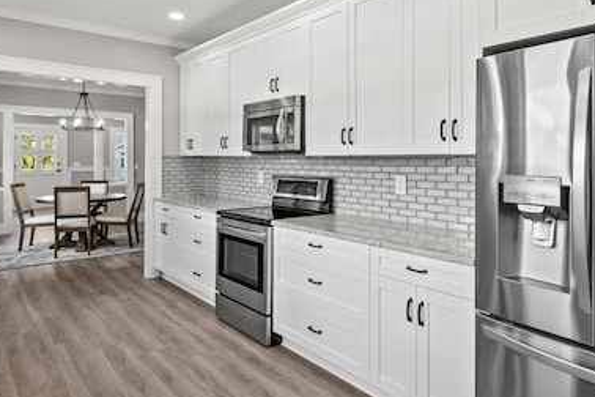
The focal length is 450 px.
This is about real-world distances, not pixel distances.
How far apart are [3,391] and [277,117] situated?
2.48 metres

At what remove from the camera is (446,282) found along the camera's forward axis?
6.91 ft

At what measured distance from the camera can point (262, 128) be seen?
3.77 m

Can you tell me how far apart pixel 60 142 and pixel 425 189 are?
877 cm

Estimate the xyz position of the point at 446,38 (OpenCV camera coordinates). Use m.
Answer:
(0.82, -0.88, 2.39)

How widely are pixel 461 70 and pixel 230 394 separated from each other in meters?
2.21

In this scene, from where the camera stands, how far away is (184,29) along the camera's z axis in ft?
15.3

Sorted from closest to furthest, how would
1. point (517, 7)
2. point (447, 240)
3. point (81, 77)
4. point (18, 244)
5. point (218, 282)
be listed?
point (517, 7)
point (447, 240)
point (218, 282)
point (81, 77)
point (18, 244)

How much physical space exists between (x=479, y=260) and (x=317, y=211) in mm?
1905

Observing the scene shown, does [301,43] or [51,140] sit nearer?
[301,43]

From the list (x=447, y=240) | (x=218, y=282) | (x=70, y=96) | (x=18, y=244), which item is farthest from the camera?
(x=70, y=96)

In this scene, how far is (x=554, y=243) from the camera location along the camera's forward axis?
1.62 meters

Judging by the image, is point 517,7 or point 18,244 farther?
point 18,244

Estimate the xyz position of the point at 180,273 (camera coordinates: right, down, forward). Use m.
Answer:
(-1.17, 0.73, 4.59)

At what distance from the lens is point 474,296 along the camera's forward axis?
1.97 meters

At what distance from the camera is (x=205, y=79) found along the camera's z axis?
468 cm

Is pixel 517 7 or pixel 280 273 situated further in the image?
pixel 280 273

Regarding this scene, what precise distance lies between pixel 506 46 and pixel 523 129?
412 millimetres

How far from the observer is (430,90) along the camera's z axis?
2.49m

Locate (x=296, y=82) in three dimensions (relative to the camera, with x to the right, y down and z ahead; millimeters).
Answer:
(-5, -907, 3445)

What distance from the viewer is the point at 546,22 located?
1.66 metres

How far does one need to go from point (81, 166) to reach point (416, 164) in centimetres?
888

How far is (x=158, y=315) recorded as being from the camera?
393cm
